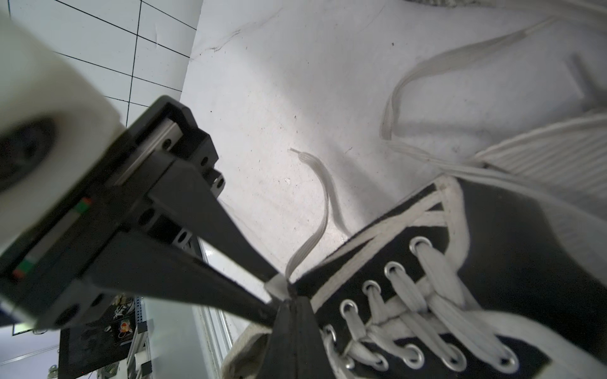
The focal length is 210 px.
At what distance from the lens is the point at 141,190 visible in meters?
0.087

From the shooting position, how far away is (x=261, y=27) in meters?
0.276

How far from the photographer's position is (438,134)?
0.423 ft

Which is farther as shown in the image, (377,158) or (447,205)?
(377,158)

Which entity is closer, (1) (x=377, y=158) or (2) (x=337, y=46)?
(1) (x=377, y=158)

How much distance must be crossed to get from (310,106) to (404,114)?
9.1cm

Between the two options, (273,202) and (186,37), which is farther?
(186,37)

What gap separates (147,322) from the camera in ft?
2.190

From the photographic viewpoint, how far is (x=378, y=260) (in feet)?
0.331

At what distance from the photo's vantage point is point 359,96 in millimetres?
169

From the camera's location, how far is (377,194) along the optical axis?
0.155 m

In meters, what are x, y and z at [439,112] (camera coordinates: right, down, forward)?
(0.088, -0.044, 0.129)

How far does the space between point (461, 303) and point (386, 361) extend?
41 mm

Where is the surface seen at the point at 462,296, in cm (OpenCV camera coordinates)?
(6.8, 4.0, 8.6)

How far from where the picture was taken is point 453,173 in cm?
9.2

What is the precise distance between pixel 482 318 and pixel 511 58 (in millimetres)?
118

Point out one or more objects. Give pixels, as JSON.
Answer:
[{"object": "white lace", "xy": [325, 210]}]

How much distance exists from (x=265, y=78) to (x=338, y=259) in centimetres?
22.9
